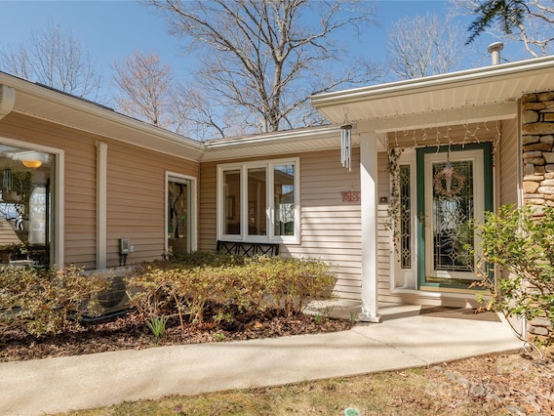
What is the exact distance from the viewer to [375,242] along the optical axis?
428cm

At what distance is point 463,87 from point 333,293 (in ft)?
11.9

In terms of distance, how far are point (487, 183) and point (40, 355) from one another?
5823 mm

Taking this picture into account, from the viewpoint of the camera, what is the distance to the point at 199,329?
4.05 metres

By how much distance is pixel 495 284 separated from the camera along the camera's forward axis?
4551 millimetres

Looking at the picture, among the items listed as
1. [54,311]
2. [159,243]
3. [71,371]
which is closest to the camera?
[71,371]

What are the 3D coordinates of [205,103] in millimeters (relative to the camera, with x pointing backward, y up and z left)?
(-15792, 4739, 3229)

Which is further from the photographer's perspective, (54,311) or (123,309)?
(123,309)

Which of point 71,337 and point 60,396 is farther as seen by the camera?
point 71,337

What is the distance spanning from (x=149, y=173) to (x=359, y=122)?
357 cm

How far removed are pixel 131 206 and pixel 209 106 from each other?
11266 mm

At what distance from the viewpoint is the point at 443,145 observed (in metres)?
5.26

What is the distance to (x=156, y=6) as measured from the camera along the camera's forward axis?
12.8 meters

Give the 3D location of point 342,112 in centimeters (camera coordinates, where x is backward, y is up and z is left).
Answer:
(-408, 112, -78)

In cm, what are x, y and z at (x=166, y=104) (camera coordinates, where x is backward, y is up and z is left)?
(-1590, 471, 501)

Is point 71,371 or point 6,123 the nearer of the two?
point 71,371

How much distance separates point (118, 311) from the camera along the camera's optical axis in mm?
4847

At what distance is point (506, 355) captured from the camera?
3.23 m

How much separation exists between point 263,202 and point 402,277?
272cm

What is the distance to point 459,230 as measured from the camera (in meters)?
5.30

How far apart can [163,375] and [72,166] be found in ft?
10.7

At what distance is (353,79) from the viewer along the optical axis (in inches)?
562

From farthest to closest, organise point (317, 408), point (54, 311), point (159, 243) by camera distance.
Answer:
point (159, 243) > point (54, 311) > point (317, 408)
